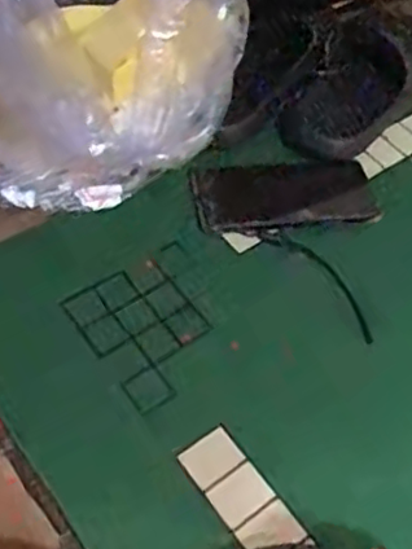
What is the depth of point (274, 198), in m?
0.671
